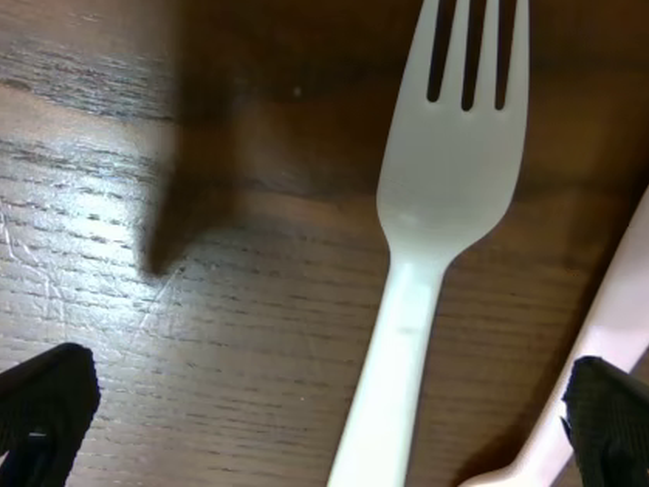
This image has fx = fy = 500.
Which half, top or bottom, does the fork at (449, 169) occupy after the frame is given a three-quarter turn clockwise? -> top
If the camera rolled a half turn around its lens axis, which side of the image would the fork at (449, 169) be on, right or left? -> left
